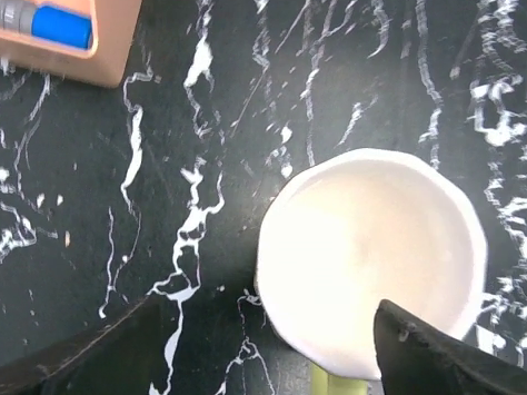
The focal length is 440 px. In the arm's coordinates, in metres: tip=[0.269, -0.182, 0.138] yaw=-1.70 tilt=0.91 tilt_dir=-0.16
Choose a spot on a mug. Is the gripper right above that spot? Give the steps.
Mug: pixel (369, 227)
Where the gripper would land: (261, 291)
Offset right in the picture ≈ 0.043 m
Offset up in the picture ≈ 0.030 m
Picture right, in the arm's axes = (cos(yaw), sin(yaw)) = (cos(-1.70), sin(-1.70)) = (-0.129, -0.992)
Picture up, in the arm's axes = (-sin(yaw), cos(yaw)) = (0.992, -0.129)
Move = offset right * picture right + offset up * picture up = 0.043 * (-0.129, -0.992) + 0.030 * (0.992, -0.129) = (0.024, -0.047) m
Goal = tip + move = (0.269, -0.182) + (0.024, -0.047) = (0.293, -0.229) m
Length of the move = sqrt(0.024^2 + (-0.047)^2) = 0.053 m
Lined up (within 0.02 m)? 0.053 >= 0.02, so no
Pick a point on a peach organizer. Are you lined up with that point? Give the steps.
Peach organizer: pixel (112, 5)
Where the gripper would land: (261, 291)
Offset right in the picture ≈ -0.080 m
Offset up in the picture ≈ 0.152 m
Picture right, in the arm's axes = (cos(yaw), sin(yaw)) = (cos(-1.70), sin(-1.70)) = (-0.129, -0.992)
Picture up, in the arm's axes = (-sin(yaw), cos(yaw)) = (0.992, -0.129)
Move = offset right * picture right + offset up * picture up = -0.080 * (-0.129, -0.992) + 0.152 * (0.992, -0.129) = (0.161, 0.060) m
Goal = tip + move = (0.269, -0.182) + (0.161, 0.060) = (0.430, -0.122) m
Length of the move = sqrt(0.161^2 + 0.060^2) = 0.172 m
Lined up (within 0.02 m)? 0.172 >= 0.02, so no
